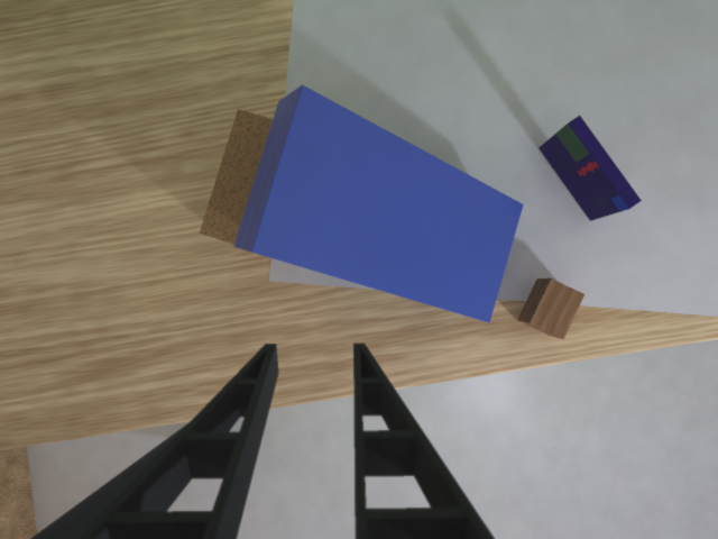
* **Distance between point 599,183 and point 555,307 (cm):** 10.6
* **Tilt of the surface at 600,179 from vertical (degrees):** 1
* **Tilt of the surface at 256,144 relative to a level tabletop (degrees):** 0
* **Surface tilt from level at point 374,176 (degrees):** 33
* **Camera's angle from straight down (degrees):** 3
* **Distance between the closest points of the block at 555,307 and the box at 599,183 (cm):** 6.9
